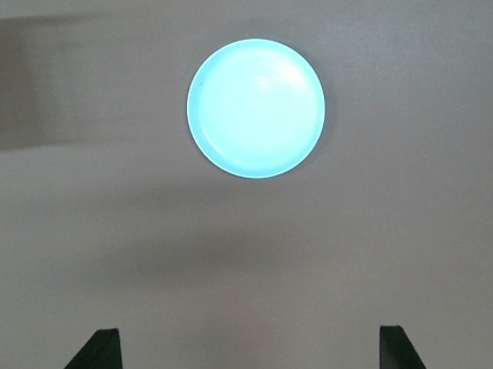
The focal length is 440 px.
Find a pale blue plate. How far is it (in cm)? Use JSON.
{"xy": [256, 109], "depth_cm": 60.0}
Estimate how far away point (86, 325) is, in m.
0.66
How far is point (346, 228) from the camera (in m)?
0.63
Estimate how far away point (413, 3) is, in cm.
57.5
